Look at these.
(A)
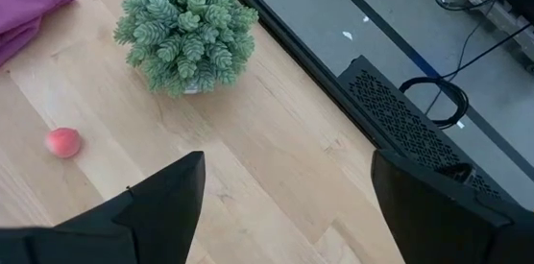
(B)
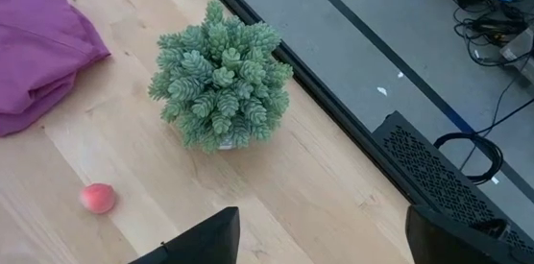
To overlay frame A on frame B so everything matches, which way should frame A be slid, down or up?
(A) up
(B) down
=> (B)
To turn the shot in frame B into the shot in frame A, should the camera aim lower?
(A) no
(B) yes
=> (B)
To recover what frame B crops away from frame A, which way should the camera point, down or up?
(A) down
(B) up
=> (A)
